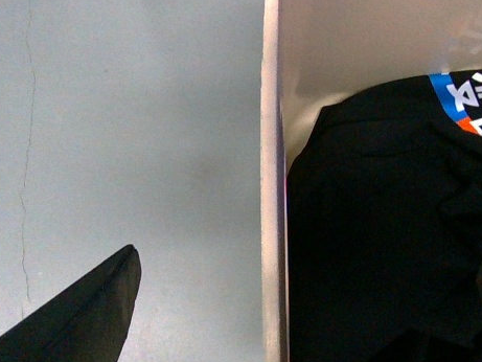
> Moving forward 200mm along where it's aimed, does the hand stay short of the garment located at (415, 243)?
No.
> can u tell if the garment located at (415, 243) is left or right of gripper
Right, I think.
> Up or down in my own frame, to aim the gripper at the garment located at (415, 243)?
The gripper should go down.
